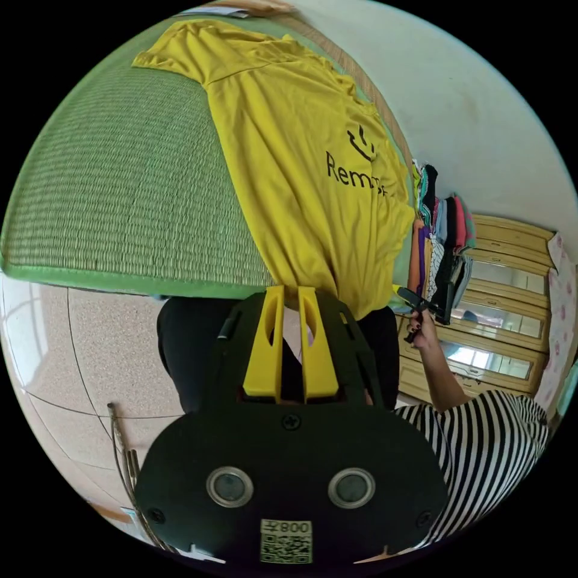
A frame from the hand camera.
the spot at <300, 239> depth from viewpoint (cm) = 15.5
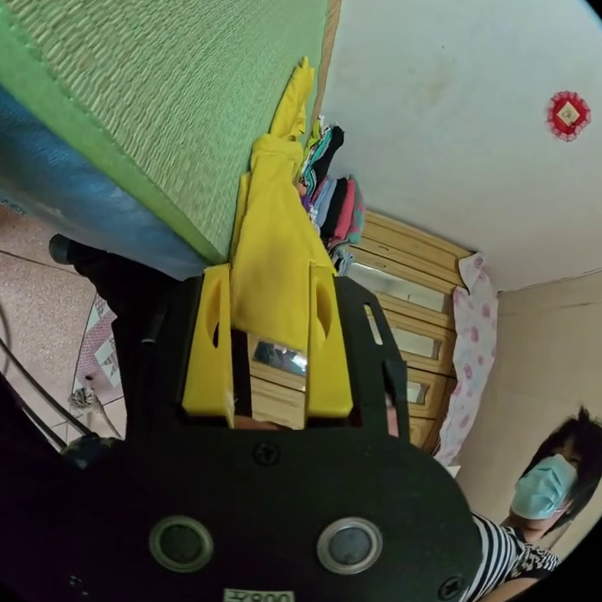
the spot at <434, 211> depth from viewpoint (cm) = 132.0
